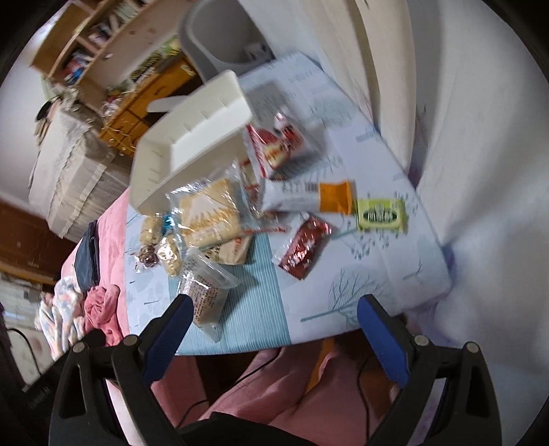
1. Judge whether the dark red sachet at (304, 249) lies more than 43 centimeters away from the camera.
no
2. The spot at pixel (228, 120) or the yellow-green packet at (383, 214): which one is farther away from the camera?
The farther one is the spot at pixel (228, 120).
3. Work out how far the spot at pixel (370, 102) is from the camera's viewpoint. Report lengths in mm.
Close to 249 millimeters.
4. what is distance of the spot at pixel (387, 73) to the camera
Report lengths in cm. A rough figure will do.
Maybe 15 centimeters.
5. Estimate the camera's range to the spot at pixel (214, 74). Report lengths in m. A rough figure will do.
Depth: 0.51 meters.
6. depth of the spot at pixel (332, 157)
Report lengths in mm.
Roughly 320 millimeters.
